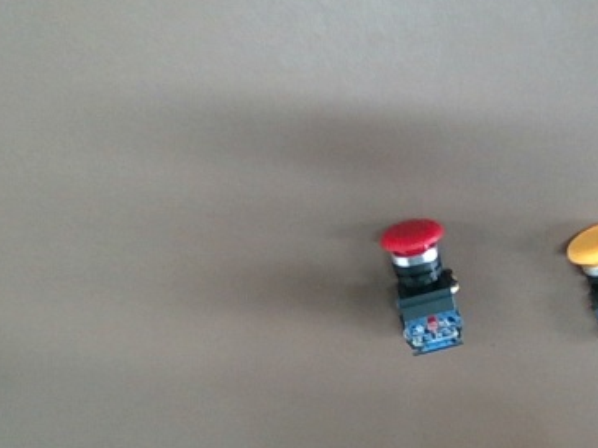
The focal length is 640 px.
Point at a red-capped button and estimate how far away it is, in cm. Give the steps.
Position in the image: (408, 238)
Endpoints: (380, 243), (443, 232)
Apparent size = √((443 - 380)² + (243 - 232)²) = 64 px
True size ≈ 3.8 cm
Depth = focal length · true size / apparent size = 640 · 3.8 / 64 = 38.0 cm
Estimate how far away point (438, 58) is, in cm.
37.1
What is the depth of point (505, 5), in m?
0.361
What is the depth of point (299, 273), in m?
0.413
